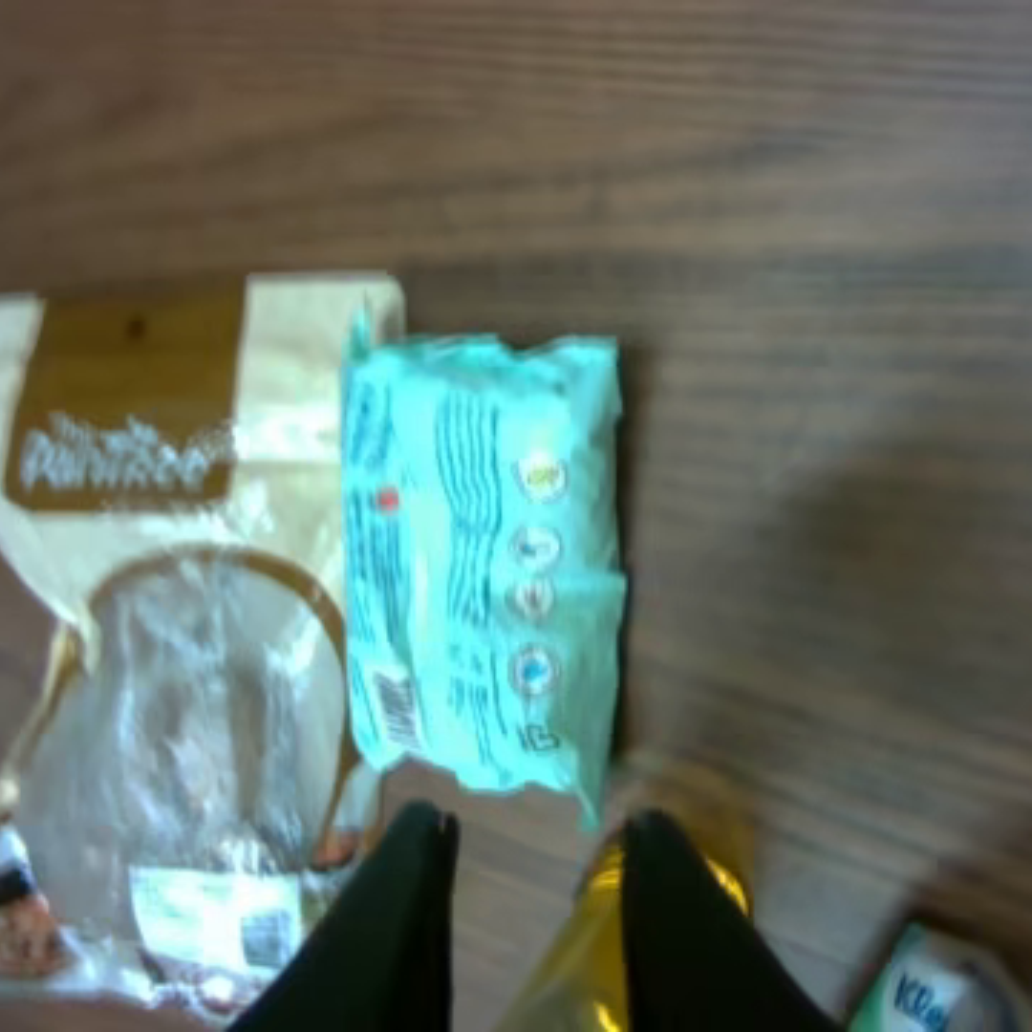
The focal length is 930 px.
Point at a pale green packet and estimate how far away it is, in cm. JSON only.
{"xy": [477, 419], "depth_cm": 20.7}
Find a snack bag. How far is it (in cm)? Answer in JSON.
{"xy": [133, 434], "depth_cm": 24.9}
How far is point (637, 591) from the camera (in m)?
0.236
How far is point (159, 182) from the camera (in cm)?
27.2
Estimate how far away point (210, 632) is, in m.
0.249
